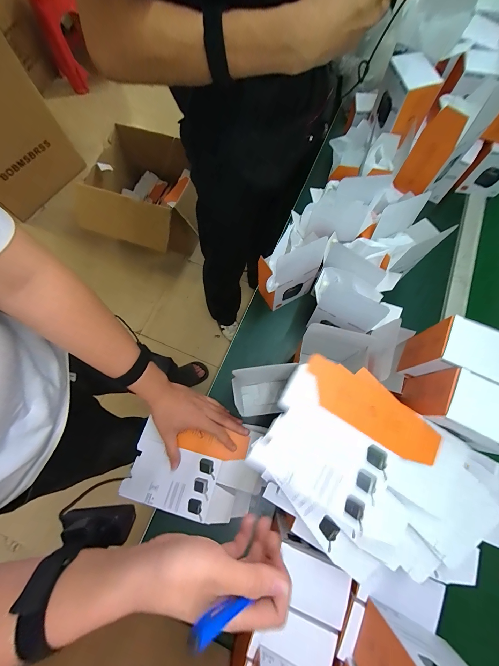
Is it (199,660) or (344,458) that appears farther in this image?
(199,660)

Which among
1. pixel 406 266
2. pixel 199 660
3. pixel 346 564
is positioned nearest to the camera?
pixel 346 564

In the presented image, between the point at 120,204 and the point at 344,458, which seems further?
the point at 120,204

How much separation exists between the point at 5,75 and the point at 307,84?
1725 mm

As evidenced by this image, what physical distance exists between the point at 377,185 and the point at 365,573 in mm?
568

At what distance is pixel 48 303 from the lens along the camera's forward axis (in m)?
0.29

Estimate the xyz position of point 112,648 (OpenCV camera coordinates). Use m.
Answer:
(-0.173, 0.397, 0.324)

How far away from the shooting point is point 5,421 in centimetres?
32.5

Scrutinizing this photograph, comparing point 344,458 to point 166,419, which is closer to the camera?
point 344,458

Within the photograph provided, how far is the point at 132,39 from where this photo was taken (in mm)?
294

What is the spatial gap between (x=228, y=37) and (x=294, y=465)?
49.2cm

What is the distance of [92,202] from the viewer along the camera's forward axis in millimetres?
1194

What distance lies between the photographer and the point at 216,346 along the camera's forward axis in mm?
1307

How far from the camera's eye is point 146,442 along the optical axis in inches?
18.34

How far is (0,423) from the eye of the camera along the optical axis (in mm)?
319

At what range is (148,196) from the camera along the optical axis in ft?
4.74

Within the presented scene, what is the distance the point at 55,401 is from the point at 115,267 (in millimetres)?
1251

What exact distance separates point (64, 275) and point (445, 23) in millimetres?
757

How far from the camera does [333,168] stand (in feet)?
1.86

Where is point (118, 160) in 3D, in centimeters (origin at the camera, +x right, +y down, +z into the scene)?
(-76.1, -100.1, 149.4)

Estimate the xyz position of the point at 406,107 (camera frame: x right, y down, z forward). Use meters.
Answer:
(0.315, -0.452, 0.517)

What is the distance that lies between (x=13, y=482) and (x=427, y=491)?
1.768 feet

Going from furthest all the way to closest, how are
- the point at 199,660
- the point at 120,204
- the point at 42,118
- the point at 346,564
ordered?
the point at 42,118 → the point at 120,204 → the point at 199,660 → the point at 346,564
